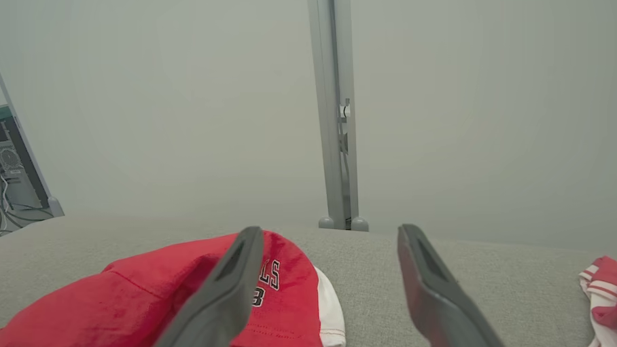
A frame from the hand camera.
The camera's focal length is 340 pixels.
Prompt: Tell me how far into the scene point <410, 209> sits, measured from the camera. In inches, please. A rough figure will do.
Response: I'd say 28 in.

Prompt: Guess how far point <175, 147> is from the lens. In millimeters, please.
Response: Its depth is about 854 mm.

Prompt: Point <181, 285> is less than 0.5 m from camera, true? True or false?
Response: true

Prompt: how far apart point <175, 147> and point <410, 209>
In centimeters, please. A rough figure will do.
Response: Roughly 58 cm in a straight line.

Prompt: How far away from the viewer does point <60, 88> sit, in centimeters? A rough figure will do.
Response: Roughly 92 cm from the viewpoint.

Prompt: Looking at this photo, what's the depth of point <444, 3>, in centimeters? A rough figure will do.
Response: It's 54 cm away.

